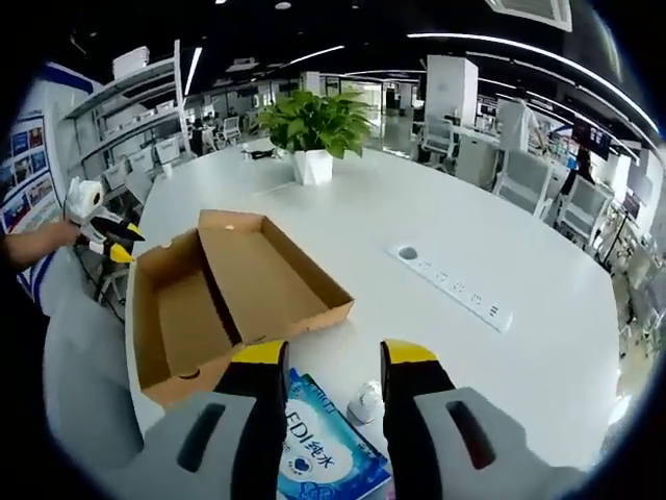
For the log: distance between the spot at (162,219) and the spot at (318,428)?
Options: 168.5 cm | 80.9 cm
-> 80.9 cm
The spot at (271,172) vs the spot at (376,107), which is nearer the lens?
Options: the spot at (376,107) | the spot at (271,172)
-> the spot at (271,172)
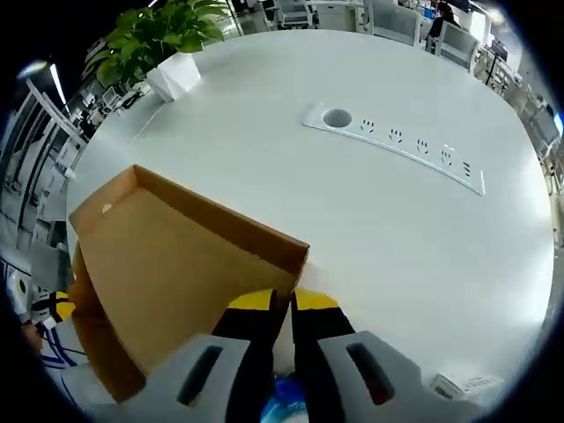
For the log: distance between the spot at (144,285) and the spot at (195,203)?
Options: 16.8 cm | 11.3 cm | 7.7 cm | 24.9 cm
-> 11.3 cm
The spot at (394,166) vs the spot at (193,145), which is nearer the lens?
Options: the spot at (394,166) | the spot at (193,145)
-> the spot at (394,166)
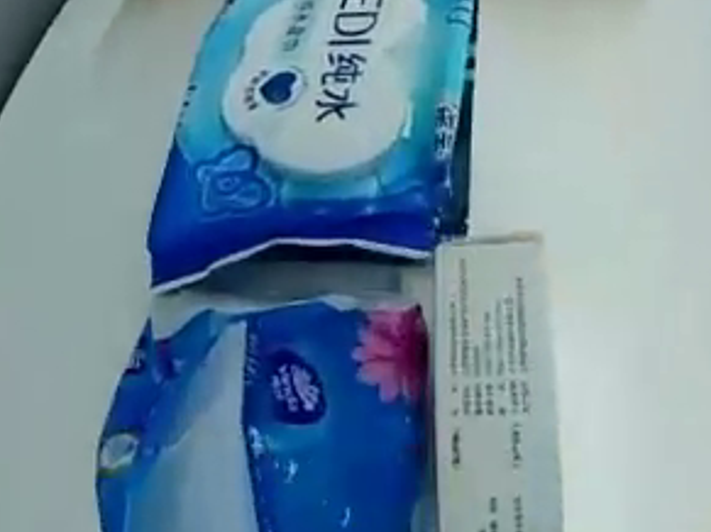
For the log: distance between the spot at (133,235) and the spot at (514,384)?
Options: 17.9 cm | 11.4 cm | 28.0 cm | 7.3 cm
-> 17.9 cm
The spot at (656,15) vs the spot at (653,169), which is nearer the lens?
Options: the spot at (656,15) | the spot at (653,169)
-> the spot at (653,169)
